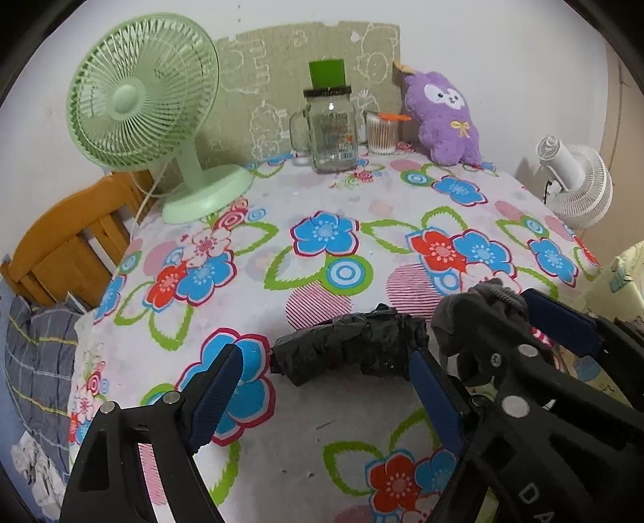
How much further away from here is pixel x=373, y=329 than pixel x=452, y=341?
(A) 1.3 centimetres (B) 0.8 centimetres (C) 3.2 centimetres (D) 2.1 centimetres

C

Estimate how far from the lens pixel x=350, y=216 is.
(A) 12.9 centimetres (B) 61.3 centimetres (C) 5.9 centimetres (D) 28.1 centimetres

D

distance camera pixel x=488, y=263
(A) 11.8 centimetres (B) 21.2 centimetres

B

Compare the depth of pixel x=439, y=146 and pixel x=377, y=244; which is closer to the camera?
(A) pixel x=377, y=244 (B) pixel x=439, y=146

A

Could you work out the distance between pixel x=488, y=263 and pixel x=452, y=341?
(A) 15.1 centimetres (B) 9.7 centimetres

A

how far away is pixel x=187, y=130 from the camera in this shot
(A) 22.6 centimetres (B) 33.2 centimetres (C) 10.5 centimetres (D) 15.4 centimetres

A

